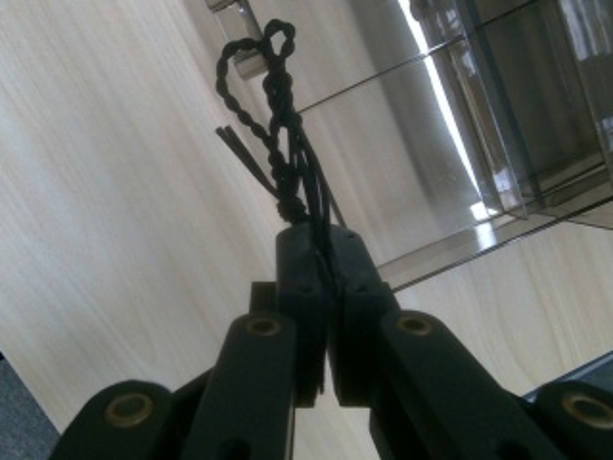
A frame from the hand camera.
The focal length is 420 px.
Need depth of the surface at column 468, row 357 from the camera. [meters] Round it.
Roughly 0.06 m.

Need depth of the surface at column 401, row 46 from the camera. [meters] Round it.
Roughly 0.20 m.

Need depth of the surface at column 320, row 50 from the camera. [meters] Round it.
Roughly 0.19 m.

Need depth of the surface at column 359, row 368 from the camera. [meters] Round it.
Roughly 0.08 m.

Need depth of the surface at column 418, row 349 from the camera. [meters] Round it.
Roughly 0.07 m.

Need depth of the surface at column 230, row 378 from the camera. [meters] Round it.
Roughly 0.06 m.

